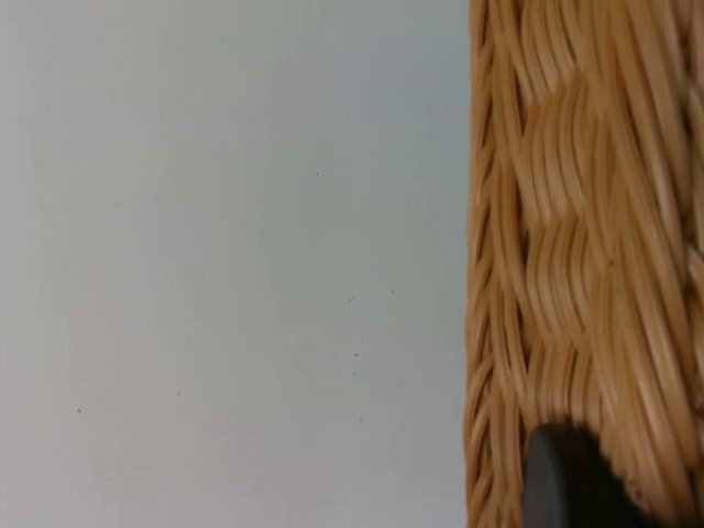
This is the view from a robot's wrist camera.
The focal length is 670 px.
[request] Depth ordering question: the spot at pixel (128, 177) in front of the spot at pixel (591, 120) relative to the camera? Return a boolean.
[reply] False
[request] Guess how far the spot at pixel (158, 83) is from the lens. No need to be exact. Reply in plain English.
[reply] The picture puts the spot at pixel (158, 83) at a depth of 0.27 m.
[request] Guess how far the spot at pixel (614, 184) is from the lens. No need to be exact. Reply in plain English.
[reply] From where the picture was taken, the spot at pixel (614, 184) is about 0.10 m away.
